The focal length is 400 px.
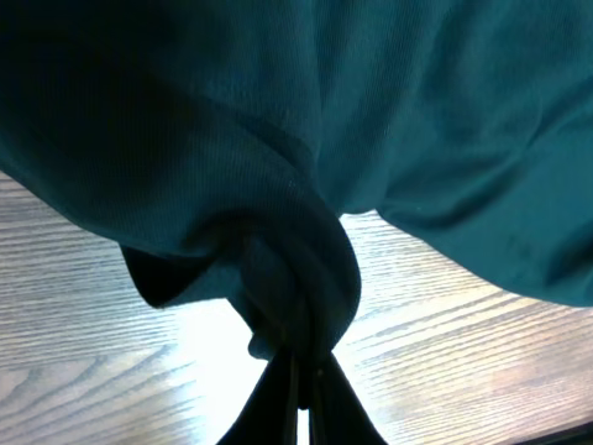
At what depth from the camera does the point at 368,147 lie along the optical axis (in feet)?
0.587

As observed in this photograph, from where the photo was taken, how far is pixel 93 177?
13.5 cm

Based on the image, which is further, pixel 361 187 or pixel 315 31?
pixel 361 187

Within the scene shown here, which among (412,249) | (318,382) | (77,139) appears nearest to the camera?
(318,382)

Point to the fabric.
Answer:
[294, 284]

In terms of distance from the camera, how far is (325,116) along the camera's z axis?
171 mm

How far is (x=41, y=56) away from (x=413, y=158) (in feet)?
0.504

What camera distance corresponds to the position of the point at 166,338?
214 mm

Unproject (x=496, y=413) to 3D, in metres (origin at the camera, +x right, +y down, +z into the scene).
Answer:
(0.171, 0.163, 0.336)

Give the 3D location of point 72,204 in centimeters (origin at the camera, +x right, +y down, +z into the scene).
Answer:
(-7.7, -0.6, 13.8)

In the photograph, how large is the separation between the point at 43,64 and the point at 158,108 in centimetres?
3.8

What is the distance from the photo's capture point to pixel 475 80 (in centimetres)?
17.6

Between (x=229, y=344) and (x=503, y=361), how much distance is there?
212 millimetres

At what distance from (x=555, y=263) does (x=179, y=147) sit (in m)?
0.238

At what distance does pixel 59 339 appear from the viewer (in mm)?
199

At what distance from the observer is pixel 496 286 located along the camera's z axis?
0.247 metres

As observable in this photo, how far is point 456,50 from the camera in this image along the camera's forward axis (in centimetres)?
16.9

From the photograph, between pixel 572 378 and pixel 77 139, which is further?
pixel 572 378
